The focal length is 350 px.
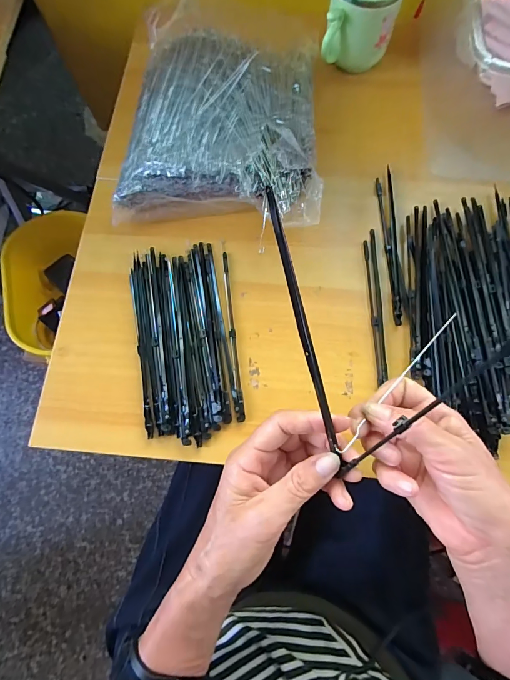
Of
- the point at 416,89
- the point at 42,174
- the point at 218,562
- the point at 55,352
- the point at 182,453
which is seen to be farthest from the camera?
the point at 42,174

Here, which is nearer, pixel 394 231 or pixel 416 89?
pixel 394 231

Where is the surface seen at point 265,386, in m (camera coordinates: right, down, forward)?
(0.011, 0.045, 0.338)

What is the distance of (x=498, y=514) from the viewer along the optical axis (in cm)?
20.2

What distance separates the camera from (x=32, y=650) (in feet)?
2.334

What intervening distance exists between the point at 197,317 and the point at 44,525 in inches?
29.20

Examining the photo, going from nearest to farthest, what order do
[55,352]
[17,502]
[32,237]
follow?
[55,352], [32,237], [17,502]

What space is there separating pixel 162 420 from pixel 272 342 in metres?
0.128

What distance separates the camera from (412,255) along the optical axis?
0.366 meters

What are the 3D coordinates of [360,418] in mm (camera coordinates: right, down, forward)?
(74, 55, 244)

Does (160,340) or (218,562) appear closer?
(218,562)

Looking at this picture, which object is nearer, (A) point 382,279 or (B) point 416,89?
(A) point 382,279

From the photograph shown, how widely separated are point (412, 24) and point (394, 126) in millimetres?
173

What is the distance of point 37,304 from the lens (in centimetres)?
57.4

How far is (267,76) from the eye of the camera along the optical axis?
0.369 m

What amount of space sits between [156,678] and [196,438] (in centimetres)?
16.1

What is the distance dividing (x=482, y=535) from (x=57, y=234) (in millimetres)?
707

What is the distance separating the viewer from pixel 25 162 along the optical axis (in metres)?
1.017

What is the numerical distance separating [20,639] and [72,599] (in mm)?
115

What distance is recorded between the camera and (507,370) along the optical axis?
1.015 feet

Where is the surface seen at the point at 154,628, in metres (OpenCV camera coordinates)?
(-0.068, 0.196, 0.239)

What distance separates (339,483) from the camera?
0.239 metres

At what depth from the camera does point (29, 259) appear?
22.68 inches
